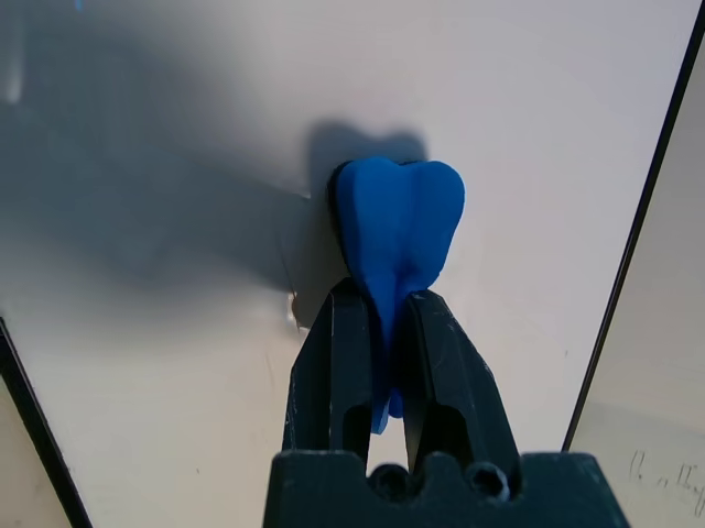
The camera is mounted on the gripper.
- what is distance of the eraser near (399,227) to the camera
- 11.3 cm.
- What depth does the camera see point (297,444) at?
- 7.1 cm.
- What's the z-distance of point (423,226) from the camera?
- 11.5 cm.
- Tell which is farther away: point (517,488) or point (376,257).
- Point (376,257).
